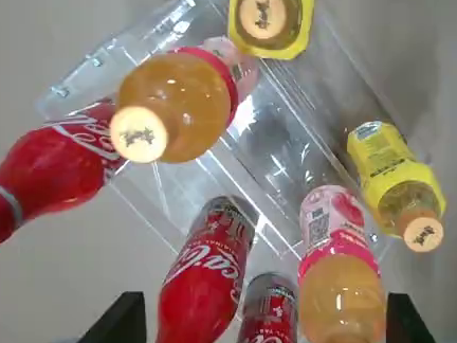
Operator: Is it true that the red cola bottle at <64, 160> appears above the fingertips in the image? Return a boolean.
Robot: True.
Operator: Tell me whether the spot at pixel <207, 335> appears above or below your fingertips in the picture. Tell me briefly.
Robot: In the picture, the spot at pixel <207, 335> is below the fingertips.
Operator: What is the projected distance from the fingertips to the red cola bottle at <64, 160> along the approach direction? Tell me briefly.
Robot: Roughly 6.9 cm.
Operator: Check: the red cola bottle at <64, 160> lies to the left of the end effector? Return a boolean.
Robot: true
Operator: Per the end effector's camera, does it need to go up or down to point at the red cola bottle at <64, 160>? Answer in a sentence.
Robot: Move up in the image.
